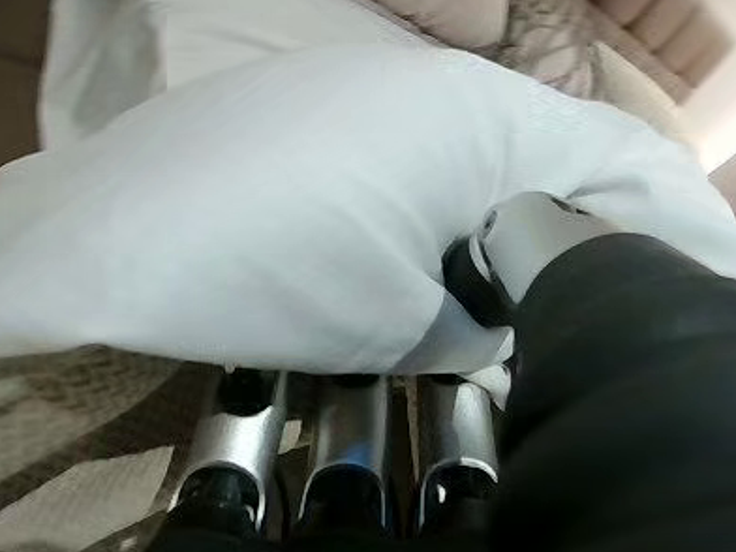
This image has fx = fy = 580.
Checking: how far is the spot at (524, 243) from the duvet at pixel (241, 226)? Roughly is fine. 44 mm
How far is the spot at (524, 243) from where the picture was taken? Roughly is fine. 88 mm
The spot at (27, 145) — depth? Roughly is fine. 549 mm
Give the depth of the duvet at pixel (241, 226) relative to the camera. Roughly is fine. 89 mm
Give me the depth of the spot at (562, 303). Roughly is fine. 70 mm
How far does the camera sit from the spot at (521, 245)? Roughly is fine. 88 mm
